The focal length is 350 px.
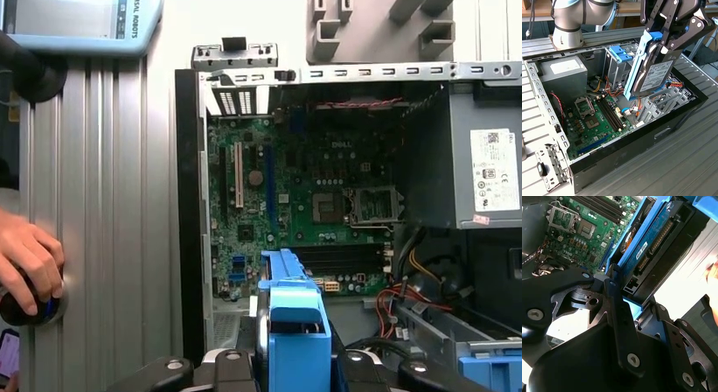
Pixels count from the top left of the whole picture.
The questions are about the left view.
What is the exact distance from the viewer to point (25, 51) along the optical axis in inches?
17.54

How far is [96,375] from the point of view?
471 millimetres

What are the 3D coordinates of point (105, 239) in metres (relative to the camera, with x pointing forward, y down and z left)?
(0.480, 0.061, 0.217)

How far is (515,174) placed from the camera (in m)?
0.325

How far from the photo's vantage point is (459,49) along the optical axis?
0.490 m

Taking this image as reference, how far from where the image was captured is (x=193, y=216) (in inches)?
12.11

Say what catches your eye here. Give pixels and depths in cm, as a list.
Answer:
- green motherboard [304,196]: 46.4 cm

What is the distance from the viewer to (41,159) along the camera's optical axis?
48.4cm

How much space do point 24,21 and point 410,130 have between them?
0.524 meters

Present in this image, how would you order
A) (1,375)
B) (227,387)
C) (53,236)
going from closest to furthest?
(227,387) → (53,236) → (1,375)

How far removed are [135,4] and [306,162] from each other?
31.0 cm

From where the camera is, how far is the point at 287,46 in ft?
1.605

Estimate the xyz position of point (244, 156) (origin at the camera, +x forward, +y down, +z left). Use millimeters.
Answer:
(464, -53, 22)

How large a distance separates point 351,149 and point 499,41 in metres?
0.271

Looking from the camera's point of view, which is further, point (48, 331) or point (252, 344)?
point (48, 331)

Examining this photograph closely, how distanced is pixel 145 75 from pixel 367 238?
1.251 feet

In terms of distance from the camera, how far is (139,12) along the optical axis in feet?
1.500

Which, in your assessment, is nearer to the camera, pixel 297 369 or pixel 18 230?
pixel 297 369
